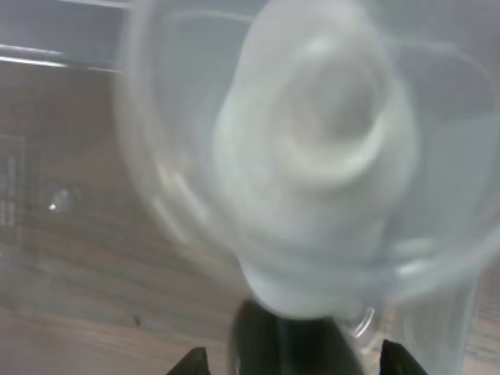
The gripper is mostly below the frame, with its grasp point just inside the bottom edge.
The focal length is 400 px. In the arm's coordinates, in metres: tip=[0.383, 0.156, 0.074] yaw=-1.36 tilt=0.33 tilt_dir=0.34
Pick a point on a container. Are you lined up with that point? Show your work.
Container: pixel (51, 306)
Going straight down, the gripper lands at: (287, 282)
Error right in the image ≈ -0.110 m
Error up in the image ≈ -0.013 m
Image right, in the arm's axes = (cos(yaw), sin(yaw)) = (cos(-1.36), sin(-1.36)) = (0.209, -0.978)
Image up, in the arm's axes = (-sin(yaw), cos(yaw)) = (0.978, 0.209)
Move = error right · image right + error up · image up = -0.110 · (0.209, -0.978) + (-0.013) · (0.978, 0.209) = (-0.036, 0.105) m
New position = tip + move = (0.383, 0.156) + (-0.036, 0.105) = (0.347, 0.261) m
Distance to move = √((-0.036)² + 0.105²) = 0.111 m
Lined up (within 0.02 m)? 0.111 ≥ 0.02, so no
